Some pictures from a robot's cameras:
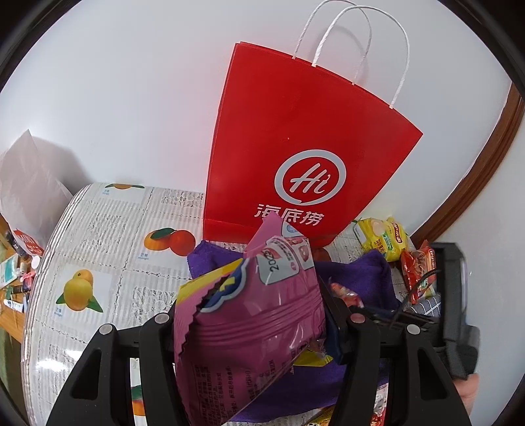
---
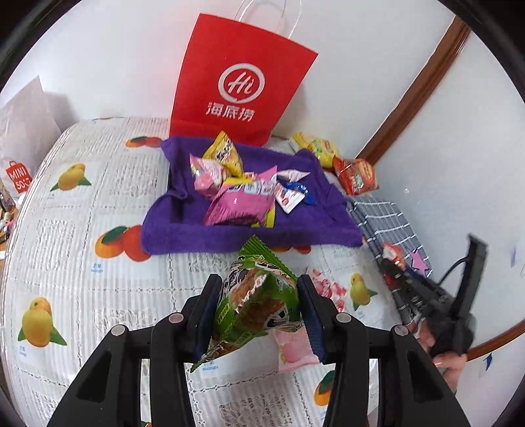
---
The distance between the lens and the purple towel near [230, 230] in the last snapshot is 24.7cm.
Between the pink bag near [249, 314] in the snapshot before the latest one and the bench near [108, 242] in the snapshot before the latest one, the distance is 29.4cm.
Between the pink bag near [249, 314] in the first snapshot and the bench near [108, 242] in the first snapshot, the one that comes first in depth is the pink bag.
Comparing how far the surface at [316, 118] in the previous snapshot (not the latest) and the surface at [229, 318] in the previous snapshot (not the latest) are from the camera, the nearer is the surface at [229, 318] in the previous snapshot (not the latest).
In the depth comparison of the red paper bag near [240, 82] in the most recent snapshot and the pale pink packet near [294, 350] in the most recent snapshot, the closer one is the pale pink packet.
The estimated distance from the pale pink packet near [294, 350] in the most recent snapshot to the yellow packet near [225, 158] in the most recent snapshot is 30.6cm.
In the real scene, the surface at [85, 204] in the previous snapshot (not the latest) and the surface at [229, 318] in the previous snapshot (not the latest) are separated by 38.4cm, point to point.
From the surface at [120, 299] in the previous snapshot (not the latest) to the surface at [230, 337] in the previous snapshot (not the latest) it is 23.2cm.
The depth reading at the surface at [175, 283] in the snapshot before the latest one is 25.0cm.
